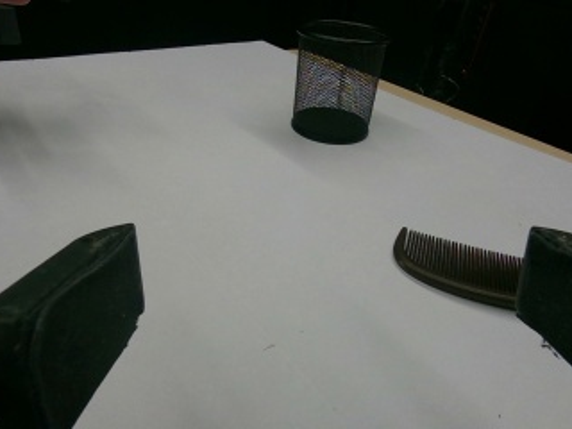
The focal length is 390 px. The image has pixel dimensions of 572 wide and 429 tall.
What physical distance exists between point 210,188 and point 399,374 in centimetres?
19.2

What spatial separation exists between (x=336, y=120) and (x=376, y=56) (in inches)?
2.62

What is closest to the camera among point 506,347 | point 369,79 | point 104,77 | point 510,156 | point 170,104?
point 506,347

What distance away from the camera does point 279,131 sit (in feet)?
1.317

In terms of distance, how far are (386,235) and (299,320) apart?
10.1cm

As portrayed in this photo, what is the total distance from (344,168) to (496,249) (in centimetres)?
13.9

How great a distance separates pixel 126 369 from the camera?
0.178 m

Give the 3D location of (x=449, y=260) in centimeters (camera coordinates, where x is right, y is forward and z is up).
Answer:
(10.6, 24.9, -3.0)

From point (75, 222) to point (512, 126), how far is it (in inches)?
70.26

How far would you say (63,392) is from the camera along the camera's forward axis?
5.9cm

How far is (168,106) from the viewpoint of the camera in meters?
0.434

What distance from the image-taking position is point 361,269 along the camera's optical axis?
24.3 centimetres

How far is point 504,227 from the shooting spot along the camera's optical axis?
290 mm

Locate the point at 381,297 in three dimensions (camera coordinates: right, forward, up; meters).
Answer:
(0.056, 0.225, -0.048)

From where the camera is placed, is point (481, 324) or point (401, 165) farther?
point (401, 165)

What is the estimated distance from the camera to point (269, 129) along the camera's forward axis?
0.402m

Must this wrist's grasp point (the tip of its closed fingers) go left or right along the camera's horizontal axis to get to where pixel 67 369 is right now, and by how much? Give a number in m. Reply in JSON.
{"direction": "left", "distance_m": 0.045}

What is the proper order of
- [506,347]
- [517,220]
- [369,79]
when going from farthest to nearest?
[369,79] > [517,220] > [506,347]

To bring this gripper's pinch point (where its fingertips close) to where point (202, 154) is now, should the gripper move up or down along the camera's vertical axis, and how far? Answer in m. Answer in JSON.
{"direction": "up", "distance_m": 0.060}

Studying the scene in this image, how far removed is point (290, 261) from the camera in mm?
244

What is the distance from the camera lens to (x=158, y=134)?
1.230ft

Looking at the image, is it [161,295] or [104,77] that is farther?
[104,77]

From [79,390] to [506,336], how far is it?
21.4cm

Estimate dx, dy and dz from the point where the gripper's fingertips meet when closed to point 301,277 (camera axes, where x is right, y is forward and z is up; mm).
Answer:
(-3, 121, -32)

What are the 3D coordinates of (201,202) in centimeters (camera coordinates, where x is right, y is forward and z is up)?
(-6.2, 28.9, 0.9)

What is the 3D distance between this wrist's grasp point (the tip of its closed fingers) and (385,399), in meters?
0.105

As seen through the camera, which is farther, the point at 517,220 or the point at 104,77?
the point at 104,77
